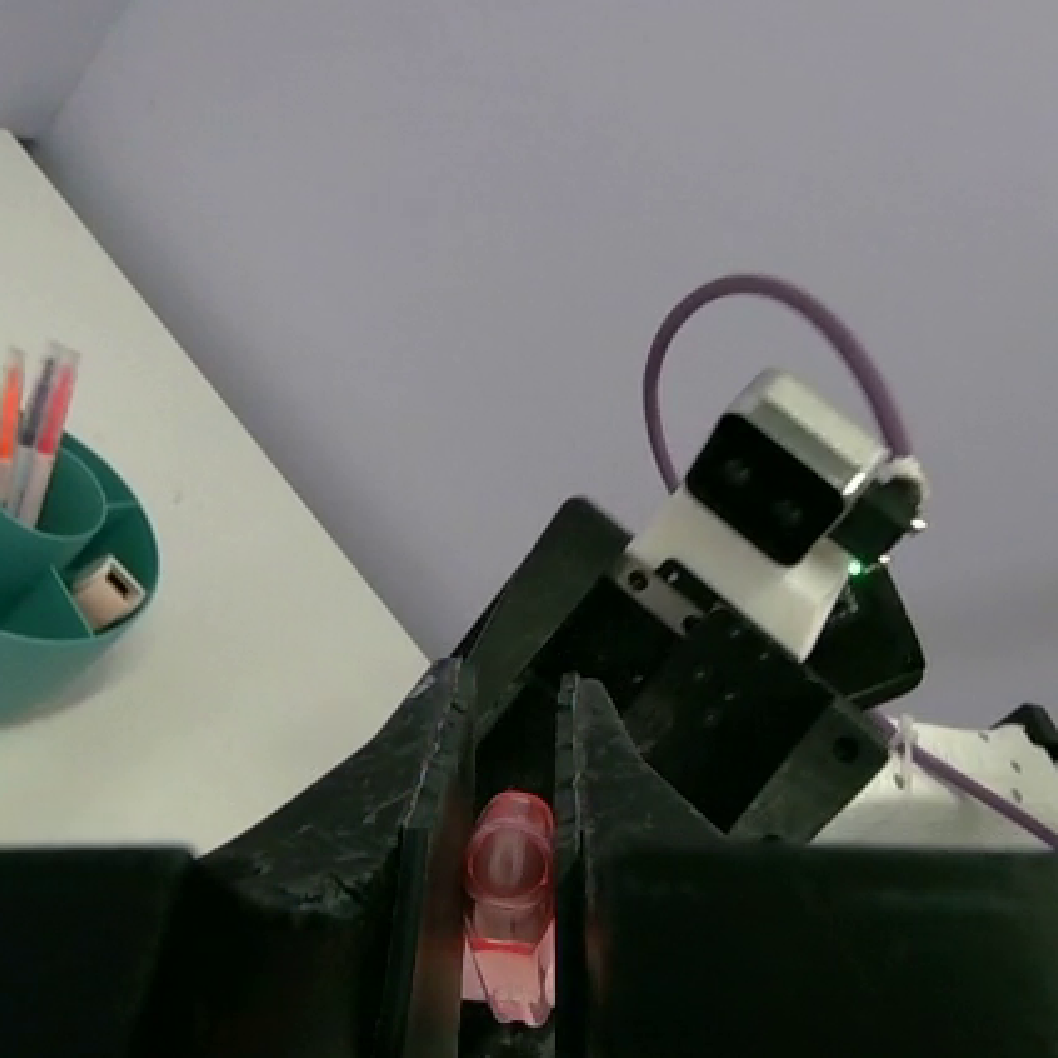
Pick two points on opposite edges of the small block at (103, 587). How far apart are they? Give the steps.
True size ≈ 3.0 cm
Edges: (88, 568), (125, 616)
Size in pixels = √((125 − 88)² + (616 − 568)²) = 61 px
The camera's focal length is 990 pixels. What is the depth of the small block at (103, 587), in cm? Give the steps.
Depth = focal length × true size / size in pixels = 990 × 3.0 / 61 = 48.7 cm
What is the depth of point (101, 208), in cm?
86.6
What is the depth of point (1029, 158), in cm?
62.3
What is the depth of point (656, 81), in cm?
68.5
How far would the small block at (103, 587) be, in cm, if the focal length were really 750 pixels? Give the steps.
Depth = focal length × true size / size in pixels = 750 × 3.0 / 61 = 36.9 cm
